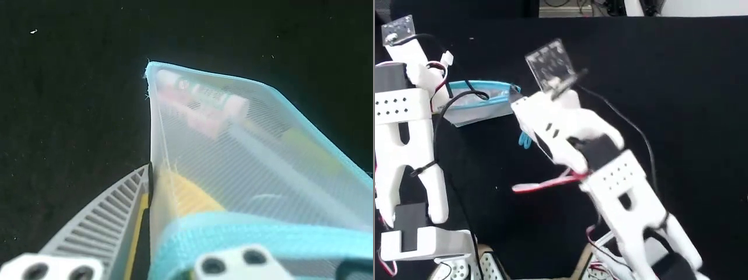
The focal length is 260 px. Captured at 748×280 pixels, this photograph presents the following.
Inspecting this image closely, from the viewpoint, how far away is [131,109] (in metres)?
0.262

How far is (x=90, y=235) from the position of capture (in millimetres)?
90

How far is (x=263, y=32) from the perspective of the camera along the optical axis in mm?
258

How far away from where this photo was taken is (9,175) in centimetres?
26.2

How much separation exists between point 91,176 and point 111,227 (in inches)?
7.22

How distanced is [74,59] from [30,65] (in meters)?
0.043

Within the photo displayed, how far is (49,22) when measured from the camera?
25.0 centimetres

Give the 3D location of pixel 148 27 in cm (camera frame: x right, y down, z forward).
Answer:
(-3.6, -10.7, 25.4)

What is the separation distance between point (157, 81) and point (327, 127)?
17.7 cm

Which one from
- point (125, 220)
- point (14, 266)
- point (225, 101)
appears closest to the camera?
point (14, 266)

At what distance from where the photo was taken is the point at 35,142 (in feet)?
0.855

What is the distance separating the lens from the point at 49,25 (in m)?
0.250

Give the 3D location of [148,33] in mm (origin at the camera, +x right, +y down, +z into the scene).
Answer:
(-37, -101, 255)

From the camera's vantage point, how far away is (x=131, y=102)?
261 mm

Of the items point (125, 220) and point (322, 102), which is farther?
point (322, 102)

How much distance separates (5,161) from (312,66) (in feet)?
1.045

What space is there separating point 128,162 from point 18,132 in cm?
11.1

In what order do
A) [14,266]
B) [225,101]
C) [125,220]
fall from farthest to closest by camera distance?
1. [225,101]
2. [125,220]
3. [14,266]

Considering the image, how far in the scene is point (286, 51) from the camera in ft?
0.854

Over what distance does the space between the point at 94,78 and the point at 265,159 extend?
6.95 inches

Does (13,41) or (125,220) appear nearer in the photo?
(125,220)

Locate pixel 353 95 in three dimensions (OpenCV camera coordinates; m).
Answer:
(0.169, -0.044, 0.266)
